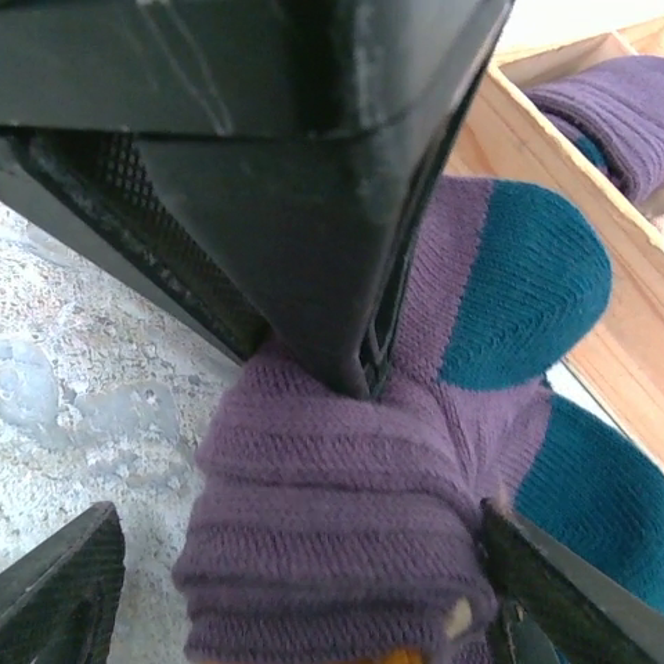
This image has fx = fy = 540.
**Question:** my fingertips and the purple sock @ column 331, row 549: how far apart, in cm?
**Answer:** 1.7 centimeters.

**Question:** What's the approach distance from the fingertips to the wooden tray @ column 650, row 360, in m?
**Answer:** 0.077 meters.

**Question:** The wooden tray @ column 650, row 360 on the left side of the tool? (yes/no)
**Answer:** No.

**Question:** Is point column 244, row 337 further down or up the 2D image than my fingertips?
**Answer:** Up.

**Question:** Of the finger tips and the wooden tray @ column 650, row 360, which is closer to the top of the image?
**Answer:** The wooden tray @ column 650, row 360.

